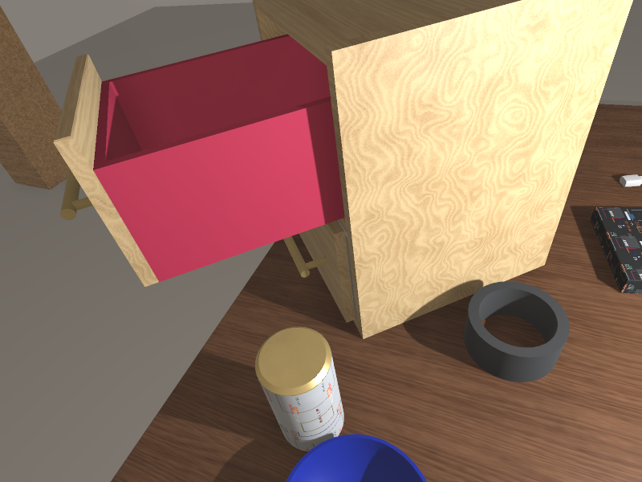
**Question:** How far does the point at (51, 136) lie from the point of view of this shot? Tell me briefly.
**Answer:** It's roughly 223.0 cm from the lens.

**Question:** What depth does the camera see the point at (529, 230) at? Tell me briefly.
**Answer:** Somewhere near 48.1 cm.

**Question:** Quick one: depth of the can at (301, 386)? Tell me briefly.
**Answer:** 32.9 cm.

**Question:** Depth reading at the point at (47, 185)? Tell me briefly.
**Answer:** Roughly 225.6 cm from the viewpoint.

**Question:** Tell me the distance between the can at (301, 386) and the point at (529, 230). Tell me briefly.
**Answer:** They're about 32.5 cm apart.

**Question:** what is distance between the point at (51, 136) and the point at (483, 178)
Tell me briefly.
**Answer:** Straight line: 248.7 cm.

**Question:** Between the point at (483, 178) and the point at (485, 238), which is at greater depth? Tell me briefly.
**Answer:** The point at (485, 238) is deeper.

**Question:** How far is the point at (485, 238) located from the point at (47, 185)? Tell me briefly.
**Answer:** Looks like 247.2 cm.

